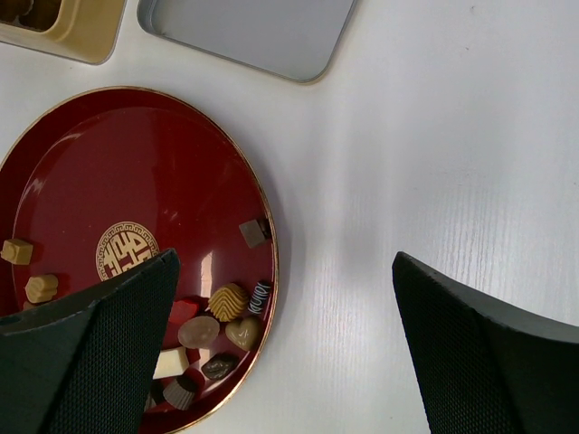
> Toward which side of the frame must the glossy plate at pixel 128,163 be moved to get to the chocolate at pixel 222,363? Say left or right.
Right.
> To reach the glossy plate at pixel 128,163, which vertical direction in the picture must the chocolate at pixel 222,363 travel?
Up.
